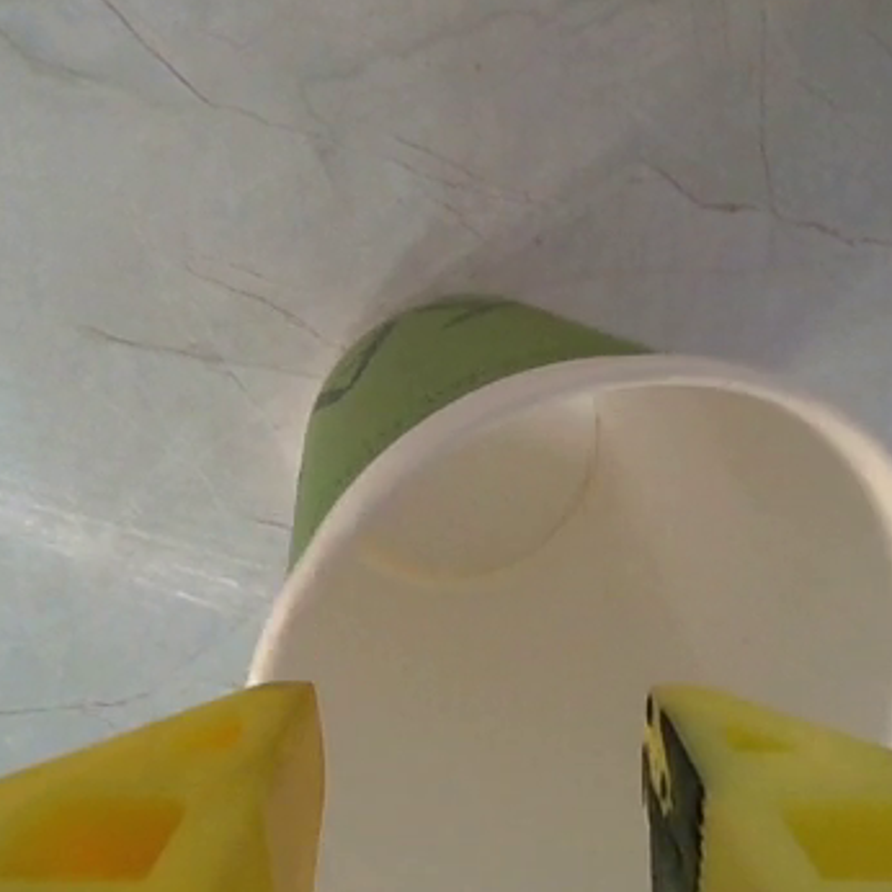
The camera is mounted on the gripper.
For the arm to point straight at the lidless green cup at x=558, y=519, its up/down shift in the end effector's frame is 52 millimetres down.
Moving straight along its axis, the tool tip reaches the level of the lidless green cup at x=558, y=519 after 107 millimetres.
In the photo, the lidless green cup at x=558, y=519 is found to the right of the gripper.
